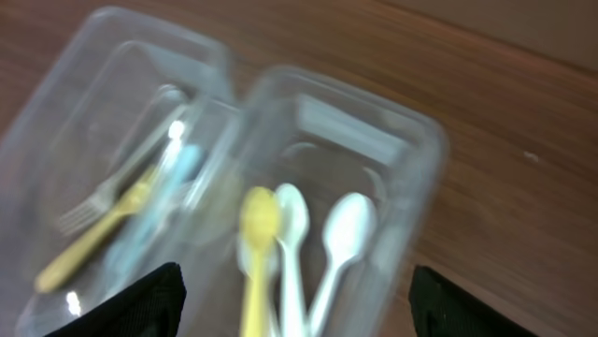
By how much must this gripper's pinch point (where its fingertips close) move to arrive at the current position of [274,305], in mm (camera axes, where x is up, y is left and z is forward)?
(-86, 19, 171)

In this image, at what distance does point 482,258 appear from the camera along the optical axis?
26.0 centimetres

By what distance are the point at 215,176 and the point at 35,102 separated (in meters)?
0.240

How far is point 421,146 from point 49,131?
0.383 metres

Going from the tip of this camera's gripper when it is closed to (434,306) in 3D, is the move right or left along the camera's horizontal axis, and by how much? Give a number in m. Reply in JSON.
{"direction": "right", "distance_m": 0.036}

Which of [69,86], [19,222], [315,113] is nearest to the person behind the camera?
[315,113]

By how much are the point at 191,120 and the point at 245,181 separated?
90 millimetres

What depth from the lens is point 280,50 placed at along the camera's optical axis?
1.094 ft

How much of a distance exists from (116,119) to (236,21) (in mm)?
174

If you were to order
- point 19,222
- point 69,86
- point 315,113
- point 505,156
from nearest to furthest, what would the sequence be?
point 315,113 → point 505,156 → point 19,222 → point 69,86

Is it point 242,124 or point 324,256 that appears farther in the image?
point 242,124

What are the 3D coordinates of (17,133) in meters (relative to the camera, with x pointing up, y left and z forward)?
(0.038, 0.314, 0.337)

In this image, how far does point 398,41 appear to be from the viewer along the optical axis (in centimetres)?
32.3

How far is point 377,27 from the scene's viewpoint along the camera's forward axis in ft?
1.081

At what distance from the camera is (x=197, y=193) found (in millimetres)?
299

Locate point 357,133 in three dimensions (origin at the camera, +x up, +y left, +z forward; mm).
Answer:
(28, -50, 250)

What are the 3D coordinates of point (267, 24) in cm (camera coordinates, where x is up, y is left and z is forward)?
(16.2, 3.2, 34.3)

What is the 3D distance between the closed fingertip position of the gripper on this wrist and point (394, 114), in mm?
139

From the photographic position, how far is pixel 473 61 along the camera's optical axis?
1.012 ft

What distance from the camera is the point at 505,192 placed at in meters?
0.272

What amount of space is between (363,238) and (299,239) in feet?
0.191

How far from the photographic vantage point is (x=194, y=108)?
0.322 meters

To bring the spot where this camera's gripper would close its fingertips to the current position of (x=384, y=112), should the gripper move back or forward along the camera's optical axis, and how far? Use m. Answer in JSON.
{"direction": "forward", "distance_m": 0.106}

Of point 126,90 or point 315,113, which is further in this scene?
point 126,90

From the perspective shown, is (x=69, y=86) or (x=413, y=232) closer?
(x=413, y=232)

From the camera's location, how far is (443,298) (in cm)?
7.4

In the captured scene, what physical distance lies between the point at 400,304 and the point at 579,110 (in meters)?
0.250
